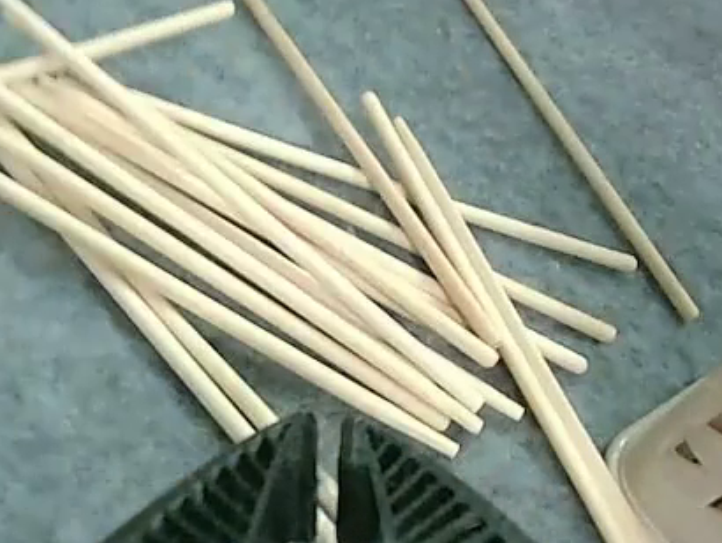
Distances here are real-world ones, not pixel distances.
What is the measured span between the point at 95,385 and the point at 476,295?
0.11 meters

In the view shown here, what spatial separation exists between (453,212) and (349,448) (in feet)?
0.49

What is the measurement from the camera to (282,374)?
0.23 meters

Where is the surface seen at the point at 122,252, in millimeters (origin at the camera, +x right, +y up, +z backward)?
(-67, 5, -224)

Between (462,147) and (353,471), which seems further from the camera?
(462,147)

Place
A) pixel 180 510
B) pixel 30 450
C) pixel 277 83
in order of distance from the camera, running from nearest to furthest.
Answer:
pixel 180 510 < pixel 30 450 < pixel 277 83

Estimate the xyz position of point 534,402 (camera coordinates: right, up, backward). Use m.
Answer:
(0.050, -0.038, -0.234)

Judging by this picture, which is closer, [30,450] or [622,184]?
[30,450]

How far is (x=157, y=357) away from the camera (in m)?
0.22

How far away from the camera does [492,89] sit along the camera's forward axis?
1.061ft

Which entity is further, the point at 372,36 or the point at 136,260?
the point at 372,36

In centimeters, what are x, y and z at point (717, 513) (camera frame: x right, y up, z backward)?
(8.9, -6.1, -20.4)

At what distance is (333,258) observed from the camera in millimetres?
251

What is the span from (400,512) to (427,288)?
0.492ft

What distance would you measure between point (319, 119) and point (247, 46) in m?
0.04

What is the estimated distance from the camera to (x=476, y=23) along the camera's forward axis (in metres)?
0.35

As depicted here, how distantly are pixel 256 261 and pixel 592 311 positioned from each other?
112 mm

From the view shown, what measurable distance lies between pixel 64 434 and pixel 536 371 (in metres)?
0.13

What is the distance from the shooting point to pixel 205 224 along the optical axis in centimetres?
23.9

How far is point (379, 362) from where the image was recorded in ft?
0.76

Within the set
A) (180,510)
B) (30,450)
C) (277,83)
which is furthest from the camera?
(277,83)

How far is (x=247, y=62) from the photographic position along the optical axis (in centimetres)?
29.9

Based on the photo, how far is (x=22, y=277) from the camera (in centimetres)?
22.5
